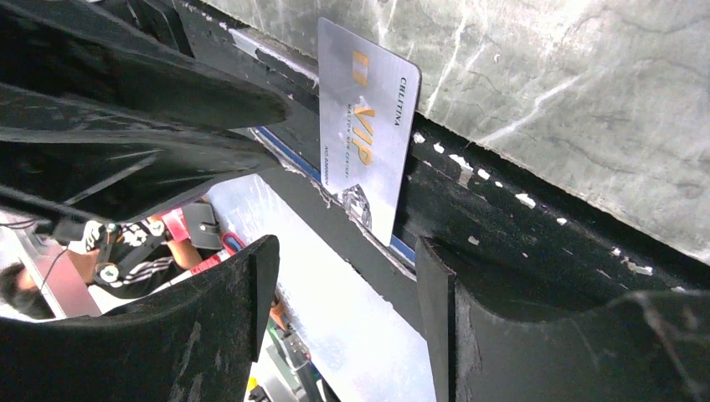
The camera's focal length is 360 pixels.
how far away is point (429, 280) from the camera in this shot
0.119 m
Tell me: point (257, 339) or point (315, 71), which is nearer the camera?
Point (257, 339)
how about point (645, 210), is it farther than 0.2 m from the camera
Nope
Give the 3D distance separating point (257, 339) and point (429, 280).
0.060 m
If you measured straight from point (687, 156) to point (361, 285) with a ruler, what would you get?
0.182 m
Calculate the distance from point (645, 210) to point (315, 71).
0.129 m
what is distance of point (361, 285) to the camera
0.226 m
